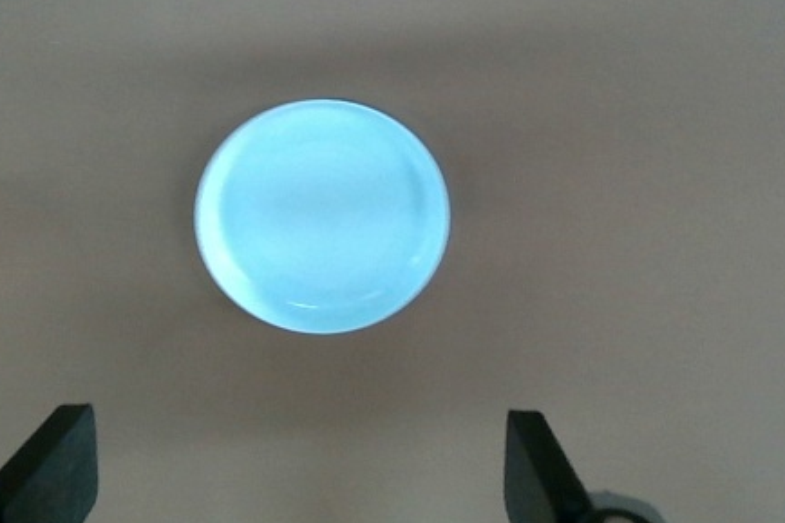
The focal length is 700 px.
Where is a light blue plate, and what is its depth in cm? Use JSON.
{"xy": [322, 203], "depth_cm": 53.1}
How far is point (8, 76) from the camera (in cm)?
49.5
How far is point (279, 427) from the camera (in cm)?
58.7
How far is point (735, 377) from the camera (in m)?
0.595
